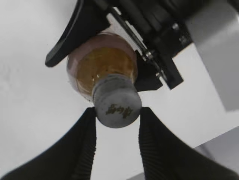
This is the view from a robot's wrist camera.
Measured from the camera, is the spot at (142, 129) farther than the spot at (193, 46)? (Y/N)
N
Measured from the camera, is the cap at (117, 106) farther than the spot at (172, 67)? (Y/N)
N
Measured from the camera, is the spot at (18, 47) farther than the spot at (139, 106)? (Y/N)
Y
Measured from the camera, is the spot at (163, 48) farther than the spot at (201, 156)? (Y/N)
Y
Find the distance between the cap at (117, 106) and the spot at (163, 48). I need it in inches. A rough figure will do.
2 inches
What is the Euclidean distance between the spot at (193, 46) and the spot at (18, 47), in inches? A rough figure will do.
Roughly 12 inches in a straight line.
